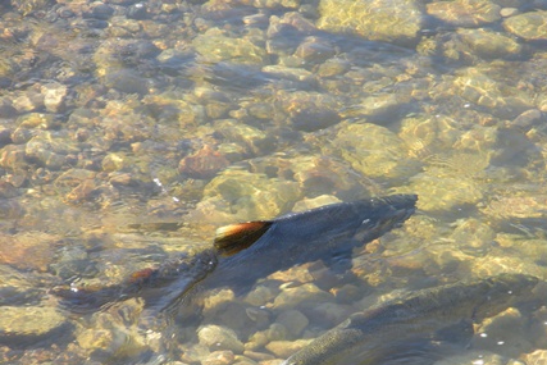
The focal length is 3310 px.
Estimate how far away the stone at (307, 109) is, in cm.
717.9
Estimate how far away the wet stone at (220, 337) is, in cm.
638.9
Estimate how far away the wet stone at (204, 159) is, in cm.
698.8
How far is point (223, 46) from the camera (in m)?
7.418
